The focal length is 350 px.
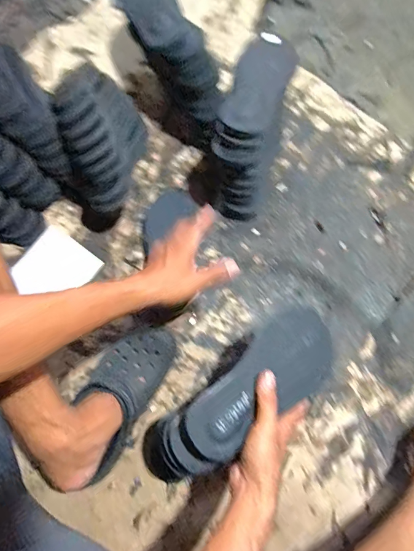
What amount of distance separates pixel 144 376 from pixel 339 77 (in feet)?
2.292

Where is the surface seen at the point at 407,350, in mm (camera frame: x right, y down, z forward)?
(321, 119, 559)

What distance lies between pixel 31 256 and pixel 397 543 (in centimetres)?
67.8

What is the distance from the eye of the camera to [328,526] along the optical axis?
1.674 feet

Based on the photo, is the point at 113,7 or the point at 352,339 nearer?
the point at 352,339

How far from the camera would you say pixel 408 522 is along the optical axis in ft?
1.393

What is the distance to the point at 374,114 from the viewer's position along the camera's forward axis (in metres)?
0.709

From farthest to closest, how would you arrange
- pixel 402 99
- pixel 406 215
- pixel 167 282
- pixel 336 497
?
pixel 402 99, pixel 406 215, pixel 336 497, pixel 167 282

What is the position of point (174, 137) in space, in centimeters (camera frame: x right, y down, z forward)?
(-6.4, -27.2, 68.5)

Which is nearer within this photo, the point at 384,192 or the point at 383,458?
the point at 383,458

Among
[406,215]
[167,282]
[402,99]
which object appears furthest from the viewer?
[402,99]

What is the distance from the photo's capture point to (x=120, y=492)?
20.85 inches

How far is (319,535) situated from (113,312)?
17.57 inches

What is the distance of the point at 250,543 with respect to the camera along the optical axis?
0.336m

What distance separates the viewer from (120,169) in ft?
1.841

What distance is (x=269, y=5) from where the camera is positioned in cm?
76.9

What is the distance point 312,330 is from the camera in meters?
0.465

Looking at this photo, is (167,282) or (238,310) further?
(238,310)

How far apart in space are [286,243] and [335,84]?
1.210 feet

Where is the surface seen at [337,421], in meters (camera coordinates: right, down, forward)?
(0.206, 0.230, 0.552)

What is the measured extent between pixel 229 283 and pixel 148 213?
0.635 feet

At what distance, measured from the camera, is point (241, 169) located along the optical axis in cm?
55.8

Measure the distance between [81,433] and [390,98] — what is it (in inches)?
32.50
